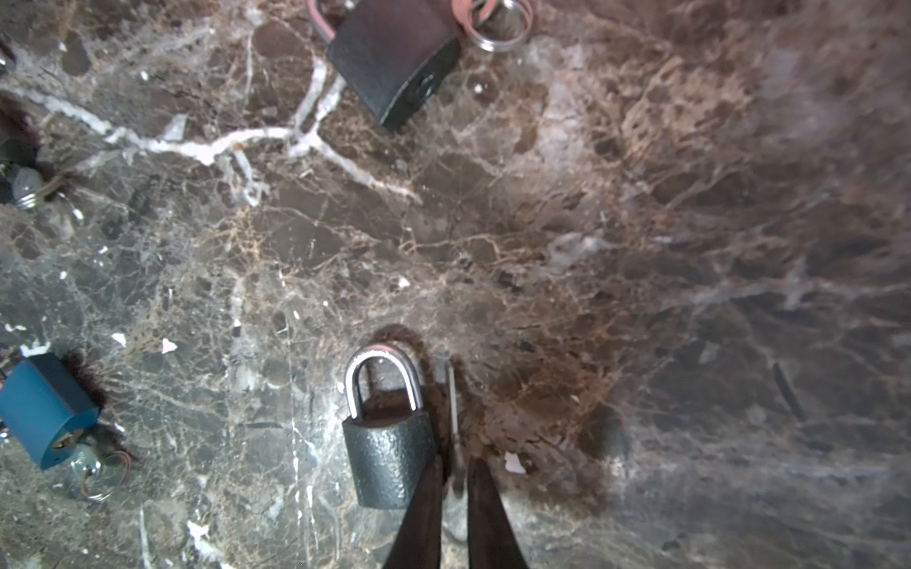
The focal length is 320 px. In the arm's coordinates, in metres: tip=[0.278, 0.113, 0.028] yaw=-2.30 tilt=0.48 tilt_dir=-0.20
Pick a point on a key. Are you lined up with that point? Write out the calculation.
Key: at (451, 394)
Going straight down, the gripper lands at: (460, 447)
Gap right in the picture ≈ -0.003 m
Gap up in the picture ≈ 0.019 m
Picture right, in the arm's axes = (cos(yaw), sin(yaw)) = (cos(-2.30), sin(-2.30)) = (-0.666, -0.746)
Picture up, in the arm's axes = (-sin(yaw), cos(yaw)) = (0.746, -0.666)
Move = gap right · picture right + gap up · picture up = -0.003 · (-0.666, -0.746) + 0.019 · (0.746, -0.666) = (0.016, -0.010) m
Target = tip + move = (0.278, 0.113) + (0.016, -0.010) = (0.294, 0.103) m
Distance to move = √(0.016² + (-0.010)²) = 0.019 m
Lined up (within 0.02 m)? 0.019 < 0.02, so yes
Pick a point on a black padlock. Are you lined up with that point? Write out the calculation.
Black padlock: at (389, 458)
Going straight down, the gripper lands at: (460, 447)
Gap right in the picture ≈ -0.020 m
Gap up in the picture ≈ 0.002 m
Picture right, in the arm's axes = (cos(yaw), sin(yaw)) = (cos(-2.30), sin(-2.30)) = (-0.666, -0.746)
Picture up, in the arm's axes = (-sin(yaw), cos(yaw)) = (0.746, -0.666)
Move = gap right · picture right + gap up · picture up = -0.020 · (-0.666, -0.746) + 0.002 · (0.746, -0.666) = (0.015, 0.014) m
Target = tip + move = (0.278, 0.113) + (0.015, 0.014) = (0.293, 0.127) m
Distance to move = √(0.015² + 0.014²) = 0.021 m
Lined up (within 0.02 m)? 0.021 ≥ 0.02, so no
